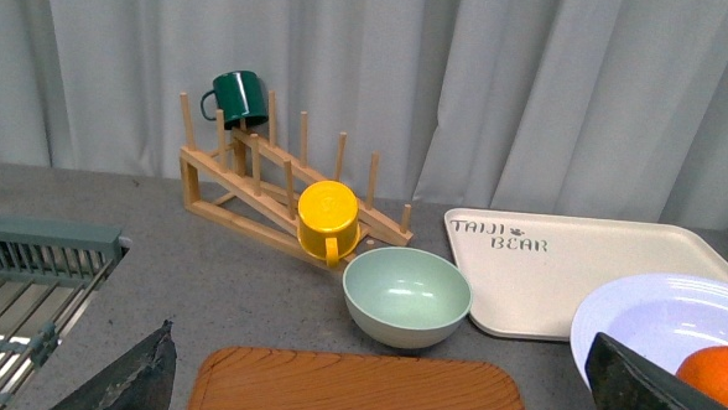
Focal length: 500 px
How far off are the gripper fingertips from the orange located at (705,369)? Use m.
0.391 meters

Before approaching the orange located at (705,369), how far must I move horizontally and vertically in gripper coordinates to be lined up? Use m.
right 0.275 meters and down 0.194 meters

